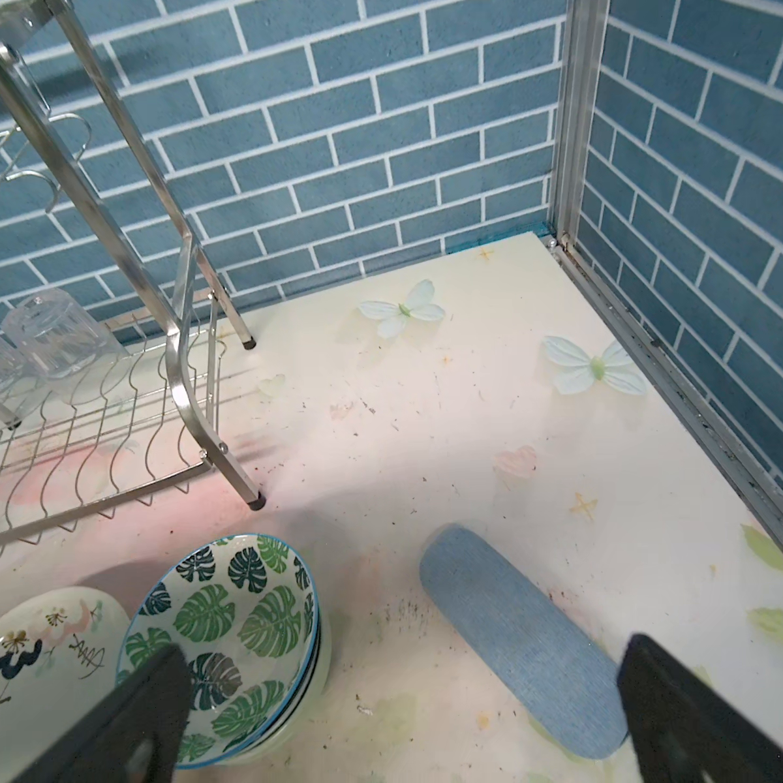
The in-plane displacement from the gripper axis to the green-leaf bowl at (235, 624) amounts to 11 cm left and 18 cm down.
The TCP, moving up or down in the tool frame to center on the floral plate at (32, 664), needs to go 23 cm down.
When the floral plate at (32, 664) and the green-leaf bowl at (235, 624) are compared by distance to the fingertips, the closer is the green-leaf bowl.
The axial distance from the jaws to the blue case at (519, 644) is 14 cm.
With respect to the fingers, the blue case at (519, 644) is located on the right.
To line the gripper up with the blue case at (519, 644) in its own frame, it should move 8 cm right and 18 cm down.
